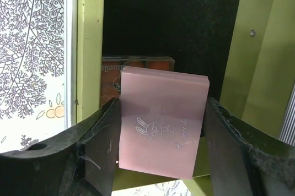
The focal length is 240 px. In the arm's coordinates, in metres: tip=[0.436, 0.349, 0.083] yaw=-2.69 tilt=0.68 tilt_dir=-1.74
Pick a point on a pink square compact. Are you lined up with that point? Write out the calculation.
Pink square compact: at (162, 122)
Where the gripper would land if lowered straight down: (162, 101)
Error right in the picture ≈ -0.007 m
Error up in the picture ≈ -0.005 m
Picture right, in the arm's axes = (cos(yaw), sin(yaw)) = (cos(-2.69), sin(-2.69)) = (-0.900, -0.436)
Picture up, in the arm's axes = (-sin(yaw), cos(yaw)) = (0.436, -0.900)
Move = error right × picture right + error up × picture up = -0.007 × (-0.900, -0.436) + (-0.005) × (0.436, -0.900) = (0.004, 0.008) m
New position = tip + move = (0.436, 0.349) + (0.004, 0.008) = (0.440, 0.357) m
Length of the move = √(0.004² + 0.008²) = 0.009 m
Lined up (within 0.02 m)? 0.009 < 0.02, so yes
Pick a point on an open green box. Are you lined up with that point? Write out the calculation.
Open green box: at (90, 20)
Where the gripper would land if lowered straight down: (162, 101)
Error right in the picture ≈ -0.038 m
Error up in the picture ≈ 0.053 m
Picture right, in the arm's axes = (cos(yaw), sin(yaw)) = (cos(-2.69), sin(-2.69)) = (-0.900, -0.436)
Picture up, in the arm's axes = (-sin(yaw), cos(yaw)) = (0.436, -0.900)
Move = error right × picture right + error up × picture up = -0.038 × (-0.900, -0.436) + 0.053 × (0.436, -0.900) = (0.057, -0.031) m
New position = tip + move = (0.436, 0.349) + (0.057, -0.031) = (0.493, 0.318) m
Length of the move = √(0.057² + (-0.031)²) = 0.065 m
Lined up (within 0.02 m)? 0.065 ≥ 0.02, so no
